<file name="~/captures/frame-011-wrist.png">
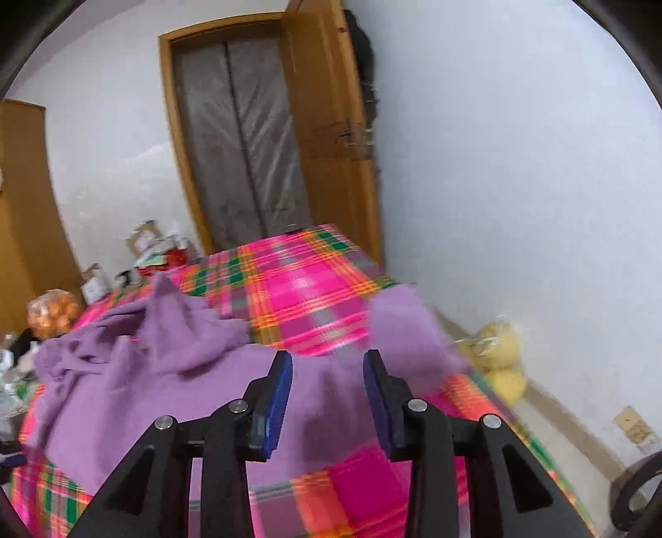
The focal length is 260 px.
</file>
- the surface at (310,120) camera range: 1.188 meters
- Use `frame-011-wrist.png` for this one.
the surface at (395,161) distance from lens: 1.058 meters
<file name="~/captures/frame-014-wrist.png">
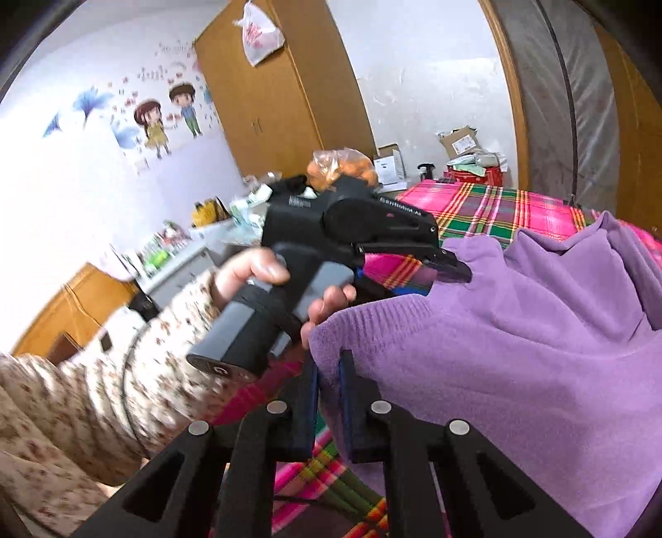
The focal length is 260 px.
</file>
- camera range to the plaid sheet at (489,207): 0.420 meters
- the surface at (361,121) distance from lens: 1.376 meters
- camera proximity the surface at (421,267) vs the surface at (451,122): The surface at (421,267)
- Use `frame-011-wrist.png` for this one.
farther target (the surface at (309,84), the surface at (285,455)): The surface at (309,84)
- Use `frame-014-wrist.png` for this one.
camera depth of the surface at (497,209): 0.403 meters
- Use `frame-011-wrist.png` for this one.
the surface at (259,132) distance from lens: 1.522 meters
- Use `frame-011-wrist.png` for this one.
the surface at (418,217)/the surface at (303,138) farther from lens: The surface at (303,138)
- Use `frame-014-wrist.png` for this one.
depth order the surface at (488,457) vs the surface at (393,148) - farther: The surface at (393,148)
